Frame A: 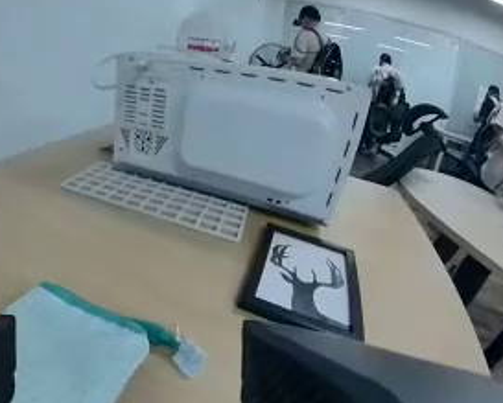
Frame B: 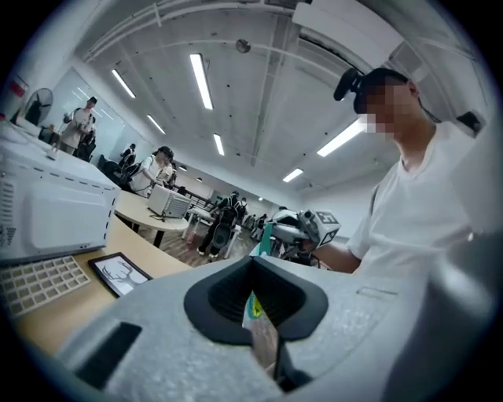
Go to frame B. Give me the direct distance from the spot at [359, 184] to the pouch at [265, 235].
approximately 152.2 inches

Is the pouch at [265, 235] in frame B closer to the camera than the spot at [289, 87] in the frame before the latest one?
yes

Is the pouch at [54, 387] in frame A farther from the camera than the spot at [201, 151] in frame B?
no

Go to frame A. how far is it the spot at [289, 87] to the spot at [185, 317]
approximately 14.6 inches

